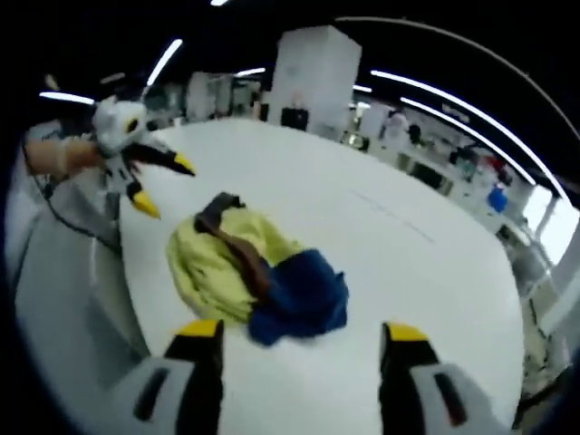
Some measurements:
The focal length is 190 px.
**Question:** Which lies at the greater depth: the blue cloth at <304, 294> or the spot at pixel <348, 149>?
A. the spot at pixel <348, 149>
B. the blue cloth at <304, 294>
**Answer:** A

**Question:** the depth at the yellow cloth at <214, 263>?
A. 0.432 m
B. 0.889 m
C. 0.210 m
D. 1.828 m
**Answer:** C

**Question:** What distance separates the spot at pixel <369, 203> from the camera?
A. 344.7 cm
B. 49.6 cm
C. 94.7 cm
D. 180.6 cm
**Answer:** B

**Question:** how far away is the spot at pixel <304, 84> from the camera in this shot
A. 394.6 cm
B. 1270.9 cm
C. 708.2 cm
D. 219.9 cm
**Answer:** D

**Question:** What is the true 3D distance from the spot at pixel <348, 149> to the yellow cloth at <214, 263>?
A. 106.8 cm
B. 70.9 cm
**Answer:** A

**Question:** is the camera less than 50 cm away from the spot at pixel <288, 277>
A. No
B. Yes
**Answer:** B

